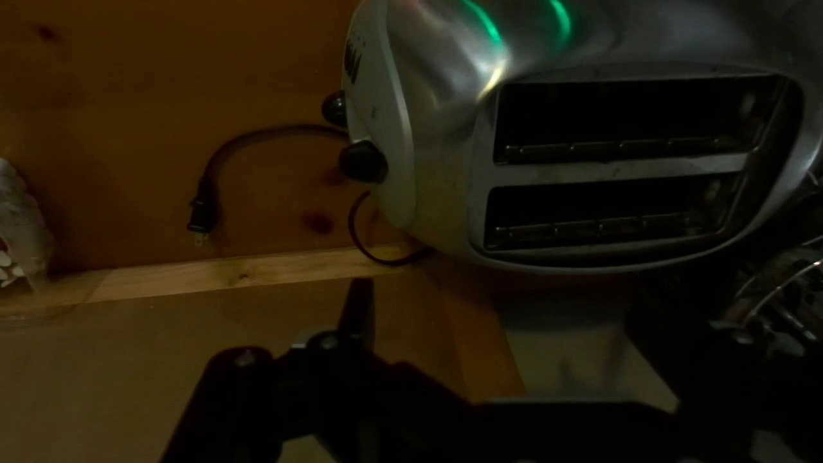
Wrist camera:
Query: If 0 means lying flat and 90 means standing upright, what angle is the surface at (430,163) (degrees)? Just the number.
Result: 18
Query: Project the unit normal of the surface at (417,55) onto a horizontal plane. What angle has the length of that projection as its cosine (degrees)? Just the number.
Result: 25
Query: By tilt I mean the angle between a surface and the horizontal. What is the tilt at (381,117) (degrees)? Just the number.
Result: 72
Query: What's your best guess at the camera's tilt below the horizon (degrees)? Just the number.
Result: 53
